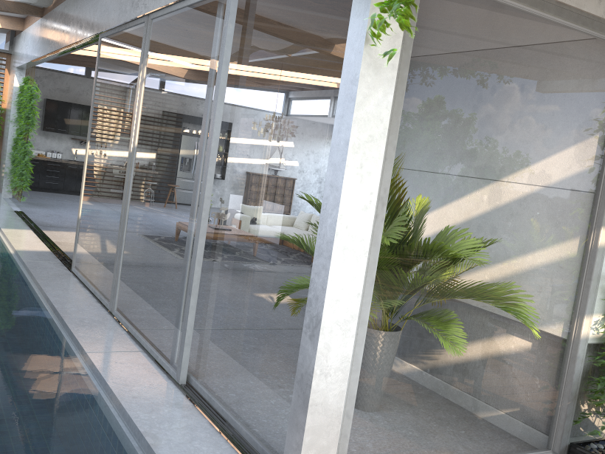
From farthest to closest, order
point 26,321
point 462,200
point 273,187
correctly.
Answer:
point 26,321
point 273,187
point 462,200

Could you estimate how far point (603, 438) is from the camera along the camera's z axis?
436cm

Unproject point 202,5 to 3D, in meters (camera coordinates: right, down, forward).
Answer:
(-0.72, -1.60, 4.70)

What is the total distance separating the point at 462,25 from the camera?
3.26 m

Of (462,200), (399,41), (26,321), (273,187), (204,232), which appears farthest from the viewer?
(26,321)

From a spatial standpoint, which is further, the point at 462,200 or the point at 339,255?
the point at 462,200

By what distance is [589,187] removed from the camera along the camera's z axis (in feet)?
13.0

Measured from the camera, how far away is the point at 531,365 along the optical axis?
394 centimetres

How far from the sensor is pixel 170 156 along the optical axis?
5.02 metres

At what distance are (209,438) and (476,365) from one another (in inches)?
62.0

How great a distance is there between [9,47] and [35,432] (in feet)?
41.9

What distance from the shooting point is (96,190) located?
6922 millimetres

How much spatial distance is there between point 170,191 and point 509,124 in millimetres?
2561

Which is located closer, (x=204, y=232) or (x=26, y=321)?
(x=204, y=232)

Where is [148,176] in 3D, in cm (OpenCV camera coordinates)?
(-128, -42, 544)

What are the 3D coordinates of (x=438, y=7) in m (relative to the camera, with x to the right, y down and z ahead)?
(0.66, -1.07, 3.17)

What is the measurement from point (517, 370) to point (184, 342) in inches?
84.7

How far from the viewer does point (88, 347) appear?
5.00 metres

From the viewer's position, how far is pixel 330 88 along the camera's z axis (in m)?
3.31

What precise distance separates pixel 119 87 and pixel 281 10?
10.3ft

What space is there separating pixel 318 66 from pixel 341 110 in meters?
0.51

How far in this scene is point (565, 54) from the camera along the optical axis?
367 cm
